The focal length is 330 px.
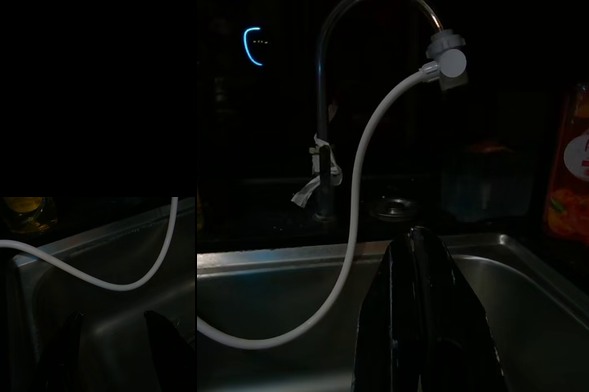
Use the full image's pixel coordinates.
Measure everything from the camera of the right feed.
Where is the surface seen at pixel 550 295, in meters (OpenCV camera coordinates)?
(0.182, 0.116, 0.391)

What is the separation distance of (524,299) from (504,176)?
0.181m

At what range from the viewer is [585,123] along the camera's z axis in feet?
1.378

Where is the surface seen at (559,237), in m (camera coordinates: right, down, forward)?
(0.232, 0.057, 0.471)

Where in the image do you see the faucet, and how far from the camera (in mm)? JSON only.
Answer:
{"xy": [322, 96], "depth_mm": 436}

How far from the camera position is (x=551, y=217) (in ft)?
1.538

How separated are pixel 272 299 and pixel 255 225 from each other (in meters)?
0.114

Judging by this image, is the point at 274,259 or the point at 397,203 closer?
the point at 274,259

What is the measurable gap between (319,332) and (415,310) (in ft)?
1.412

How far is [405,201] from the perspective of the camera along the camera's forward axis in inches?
21.43

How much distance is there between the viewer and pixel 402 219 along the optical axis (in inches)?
20.20

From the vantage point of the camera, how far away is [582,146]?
42.9 centimetres

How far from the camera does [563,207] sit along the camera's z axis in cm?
45.8

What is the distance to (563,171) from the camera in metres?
0.449

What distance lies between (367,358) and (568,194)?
45.9cm

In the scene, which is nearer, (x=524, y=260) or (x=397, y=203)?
(x=524, y=260)

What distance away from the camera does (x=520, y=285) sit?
1.426ft

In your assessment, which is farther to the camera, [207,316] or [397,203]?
[397,203]
